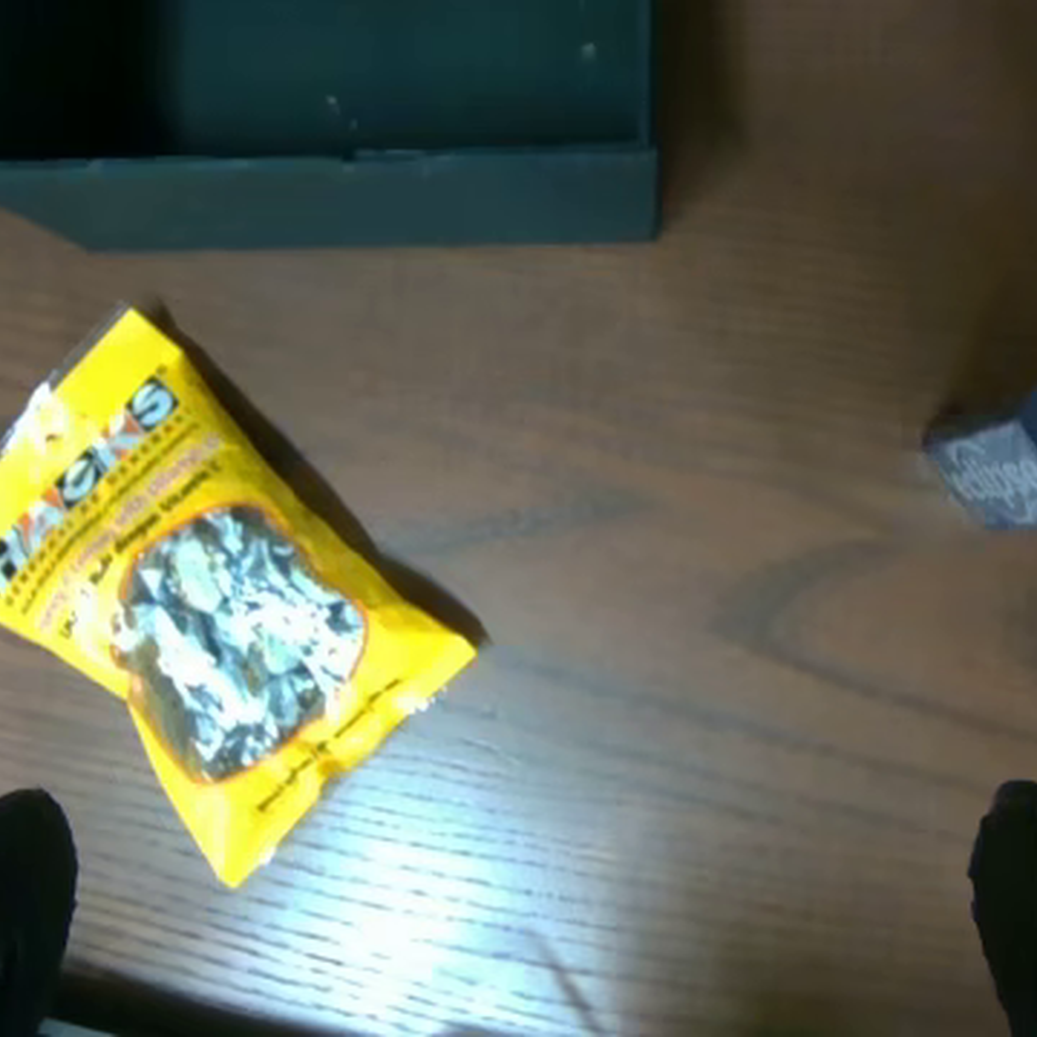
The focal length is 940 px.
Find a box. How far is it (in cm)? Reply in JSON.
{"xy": [188, 125], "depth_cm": 33.0}
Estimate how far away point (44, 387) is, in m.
0.32
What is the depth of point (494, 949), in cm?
31.5
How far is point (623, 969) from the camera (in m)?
0.31
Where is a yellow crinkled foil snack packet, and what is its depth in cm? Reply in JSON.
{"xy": [131, 542], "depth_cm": 30.0}
